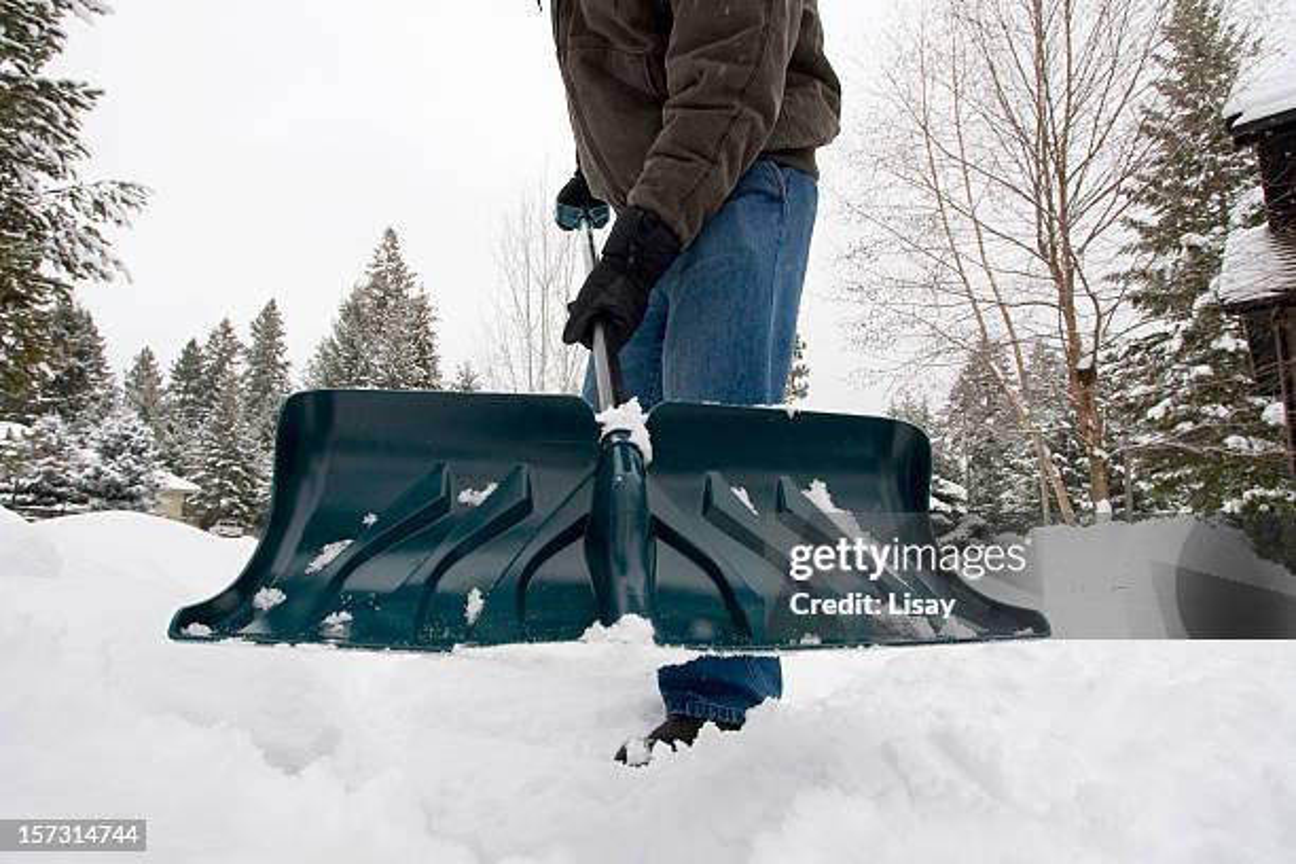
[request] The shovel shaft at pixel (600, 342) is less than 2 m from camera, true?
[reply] Yes.
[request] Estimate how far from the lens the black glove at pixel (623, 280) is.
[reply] 1.007 m.
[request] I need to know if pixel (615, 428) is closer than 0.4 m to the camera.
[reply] No.
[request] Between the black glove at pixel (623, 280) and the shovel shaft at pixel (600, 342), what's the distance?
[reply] 0.070 m.
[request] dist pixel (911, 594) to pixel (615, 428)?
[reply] 0.333 m.
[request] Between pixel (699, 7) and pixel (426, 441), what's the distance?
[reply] 0.568 m.
